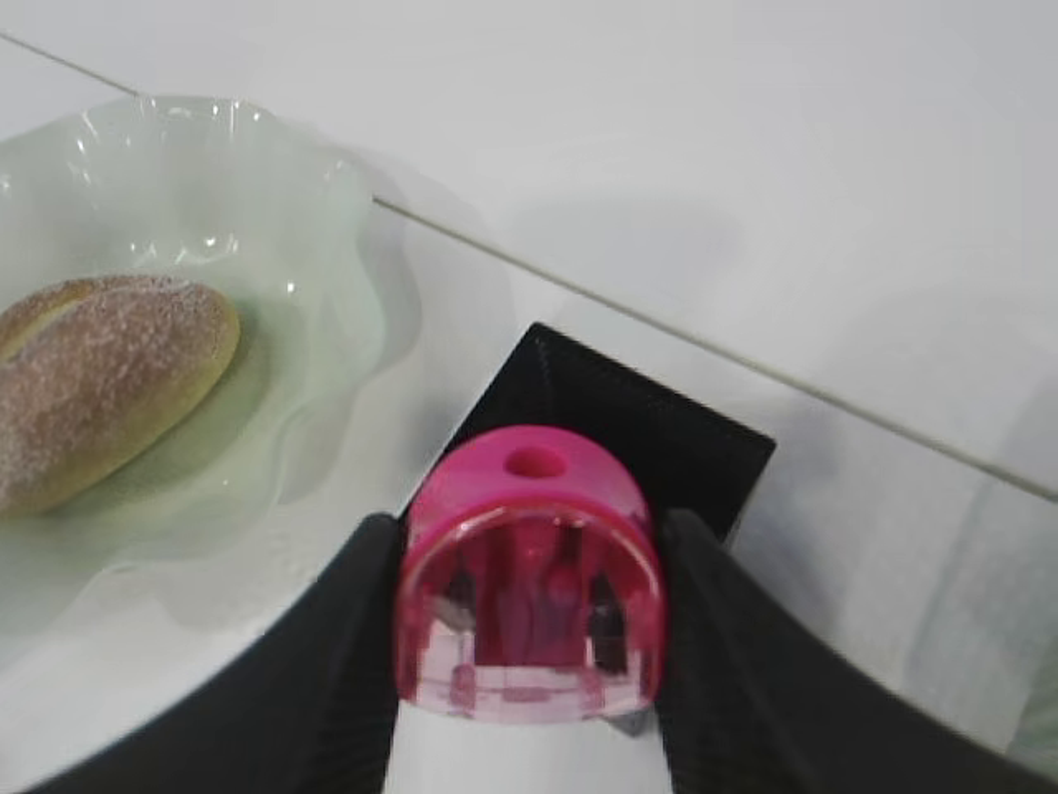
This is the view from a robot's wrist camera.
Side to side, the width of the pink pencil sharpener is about 3.2 cm.
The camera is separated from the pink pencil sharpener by 10.7 cm.
